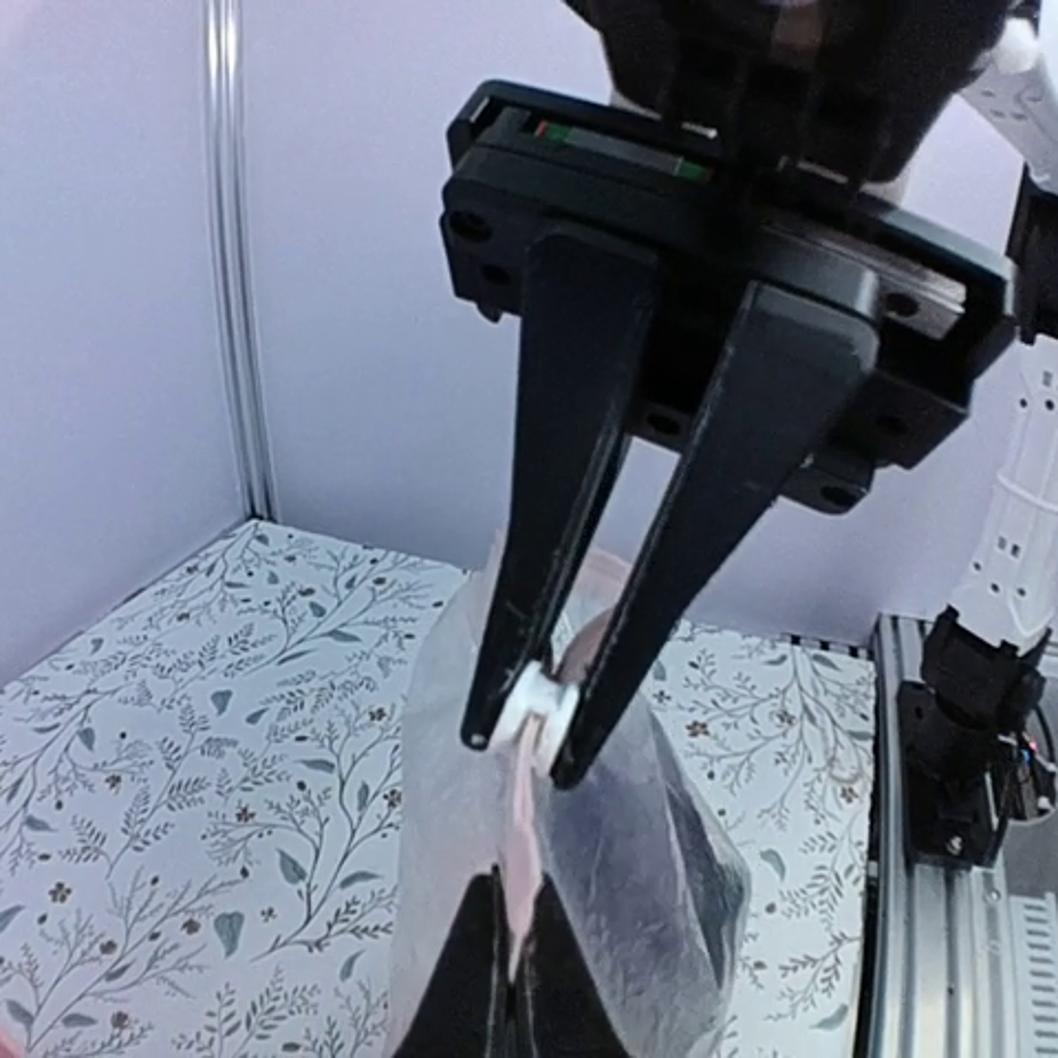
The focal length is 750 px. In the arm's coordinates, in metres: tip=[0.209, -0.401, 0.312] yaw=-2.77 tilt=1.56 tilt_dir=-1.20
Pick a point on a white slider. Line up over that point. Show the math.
White slider: pixel (545, 699)
Spot straight below the gripper: (509, 900)
Gap right in the image ≈ 0.005 m
Gap up in the image ≈ 0.023 m
Image right, in the arm's axes = (cos(yaw), sin(yaw)) = (cos(-2.77), sin(-2.77)) = (-0.932, -0.363)
Image up, in the arm's axes = (-sin(yaw), cos(yaw)) = (0.363, -0.932)
Move = gap right × image right + gap up × image up = 0.005 × (-0.932, -0.363) + 0.023 × (0.363, -0.932) = (0.004, -0.023) m
New position = tip + move = (0.209, -0.401) + (0.004, -0.023) = (0.213, -0.424) m
Length of the move = √(0.004² + (-0.023)²) = 0.023 m
Lined up before moving (within 0.02 m)? 0.023 ≥ 0.02, so no
